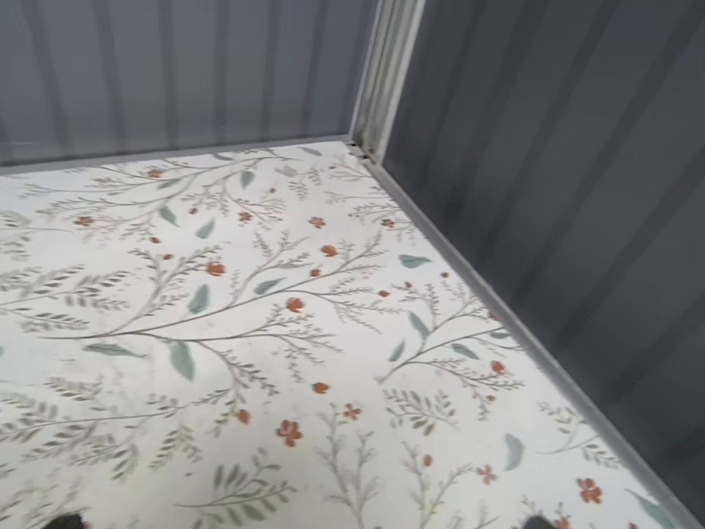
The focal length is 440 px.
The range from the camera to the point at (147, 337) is 12 in.
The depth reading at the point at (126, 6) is 16 in.
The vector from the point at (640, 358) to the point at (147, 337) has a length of 15 in.
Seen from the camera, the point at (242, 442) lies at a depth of 10 in.
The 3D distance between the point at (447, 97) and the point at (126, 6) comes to 13 in.
